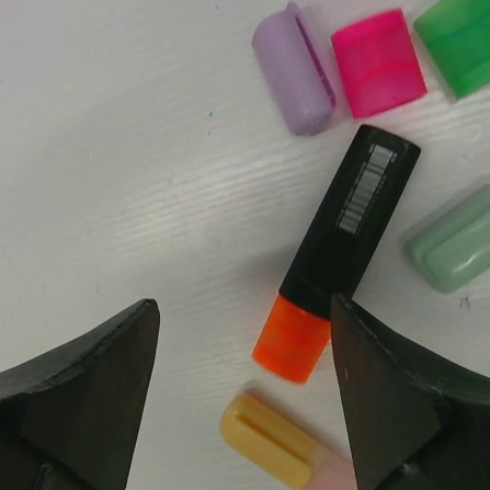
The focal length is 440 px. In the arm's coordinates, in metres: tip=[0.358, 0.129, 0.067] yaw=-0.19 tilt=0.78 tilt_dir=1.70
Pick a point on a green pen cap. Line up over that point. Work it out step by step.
Green pen cap: at (474, 40)
Going straight down, the gripper lands at: (274, 283)
Gap right in the image: about 0.072 m
Gap up in the image: about 0.087 m
Image right, in the arm's axes = (cos(yaw), sin(yaw)) = (cos(-0.19), sin(-0.19)) = (0.982, -0.189)
Image up, in the arm's axes = (-sin(yaw), cos(yaw)) = (0.189, 0.982)
Move = gap right * image right + gap up * image up = 0.072 * (0.982, -0.189) + 0.087 * (0.189, 0.982) = (0.087, 0.072) m
Goal = tip + move = (0.358, 0.129) + (0.087, 0.072) = (0.445, 0.201) m
Length of the move = sqrt(0.087^2 + 0.072^2) = 0.113 m
Already lined up (within 0.02 m)? 0.113 >= 0.02, so no
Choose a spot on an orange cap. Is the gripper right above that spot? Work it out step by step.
Orange cap: at (294, 339)
Going straight down, the gripper lands at: (274, 283)
Gap right in the image: about 0.012 m
Gap up in the image: about -0.020 m
Image right, in the arm's axes = (cos(yaw), sin(yaw)) = (cos(-0.19), sin(-0.19)) = (0.982, -0.189)
Image up, in the arm's axes = (-sin(yaw), cos(yaw)) = (0.189, 0.982)
Move = gap right * image right + gap up * image up = 0.012 * (0.982, -0.189) + (-0.020) * (0.189, 0.982) = (0.008, -0.022) m
Goal = tip + move = (0.358, 0.129) + (0.008, -0.022) = (0.366, 0.107) m
Length of the move = sqrt(0.008^2 + (-0.022)^2) = 0.023 m
Lined up (within 0.02 m)? 0.023 >= 0.02, so no
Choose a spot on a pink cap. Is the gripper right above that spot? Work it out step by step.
Pink cap: at (374, 50)
Going straight down, the gripper lands at: (274, 283)
Gap right in the image: about 0.040 m
Gap up in the image: about 0.087 m
Image right, in the arm's axes = (cos(yaw), sin(yaw)) = (cos(-0.19), sin(-0.19)) = (0.982, -0.189)
Image up, in the arm's axes = (-sin(yaw), cos(yaw)) = (0.189, 0.982)
Move = gap right * image right + gap up * image up = 0.040 * (0.982, -0.189) + 0.087 * (0.189, 0.982) = (0.056, 0.078) m
Goal = tip + move = (0.358, 0.129) + (0.056, 0.078) = (0.414, 0.207) m
Length of the move = sqrt(0.056^2 + 0.078^2) = 0.096 m
Lined up (within 0.02 m)? 0.096 >= 0.02, so no
